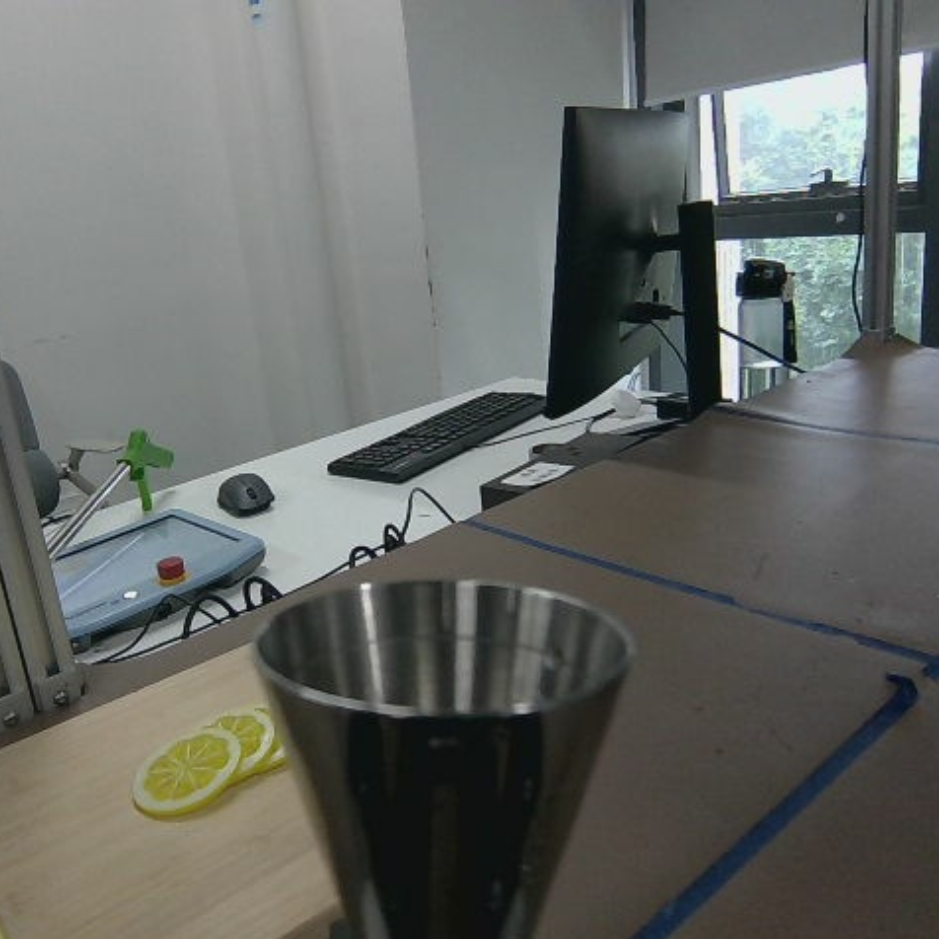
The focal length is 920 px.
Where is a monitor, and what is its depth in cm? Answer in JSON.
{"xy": [630, 225], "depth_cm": 107.0}
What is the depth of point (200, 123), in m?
2.67
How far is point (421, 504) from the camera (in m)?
1.20
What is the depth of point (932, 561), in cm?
64.9
